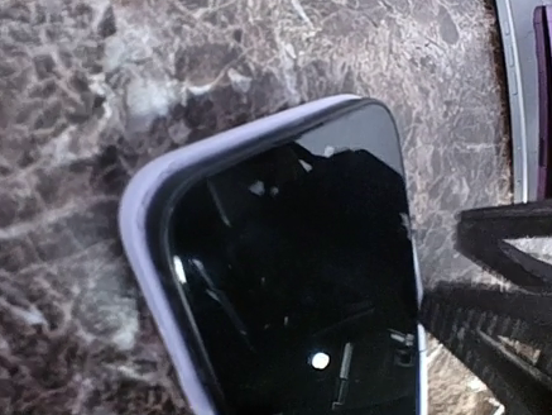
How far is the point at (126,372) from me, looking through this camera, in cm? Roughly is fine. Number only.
9

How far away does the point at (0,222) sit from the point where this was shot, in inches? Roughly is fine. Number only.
3

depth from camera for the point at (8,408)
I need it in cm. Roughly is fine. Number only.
7

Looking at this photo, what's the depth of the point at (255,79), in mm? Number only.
104

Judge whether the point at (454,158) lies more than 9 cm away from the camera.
Yes

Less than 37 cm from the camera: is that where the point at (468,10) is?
Yes

